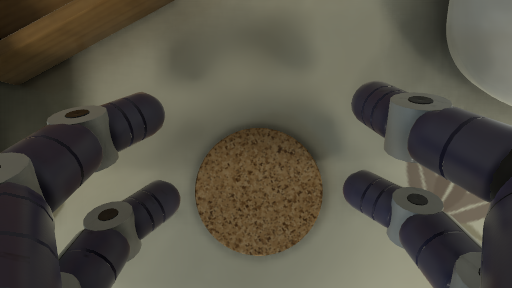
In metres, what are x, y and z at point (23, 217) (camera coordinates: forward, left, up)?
(0.087, 0.062, -0.020)

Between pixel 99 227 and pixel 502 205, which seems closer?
pixel 502 205

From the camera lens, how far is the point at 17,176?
0.102 m

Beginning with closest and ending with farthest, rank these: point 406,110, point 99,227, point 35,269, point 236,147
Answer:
1. point 35,269
2. point 406,110
3. point 99,227
4. point 236,147

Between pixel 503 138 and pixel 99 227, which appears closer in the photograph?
pixel 503 138

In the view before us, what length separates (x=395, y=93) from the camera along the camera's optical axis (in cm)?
16.1

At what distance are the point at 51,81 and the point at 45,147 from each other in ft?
0.557

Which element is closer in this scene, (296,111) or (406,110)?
(406,110)

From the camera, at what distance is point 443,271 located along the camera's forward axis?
0.142 m

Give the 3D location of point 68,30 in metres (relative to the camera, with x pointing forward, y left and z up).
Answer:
(0.226, 0.130, 0.079)

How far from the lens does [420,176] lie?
259mm

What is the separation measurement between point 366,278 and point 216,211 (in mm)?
130

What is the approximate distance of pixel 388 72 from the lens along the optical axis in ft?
0.851

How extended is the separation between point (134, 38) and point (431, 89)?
0.788ft

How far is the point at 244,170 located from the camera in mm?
254

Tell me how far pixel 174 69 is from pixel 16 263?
0.208 m

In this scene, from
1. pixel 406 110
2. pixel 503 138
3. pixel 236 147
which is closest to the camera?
pixel 503 138

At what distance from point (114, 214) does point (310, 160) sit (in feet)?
0.472

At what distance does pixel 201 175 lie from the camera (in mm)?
254

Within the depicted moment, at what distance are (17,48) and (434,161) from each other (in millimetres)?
256

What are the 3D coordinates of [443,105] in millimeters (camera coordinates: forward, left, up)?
(142, -81, 17)

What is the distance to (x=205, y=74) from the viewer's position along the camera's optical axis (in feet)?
0.854

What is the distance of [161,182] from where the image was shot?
20.8cm
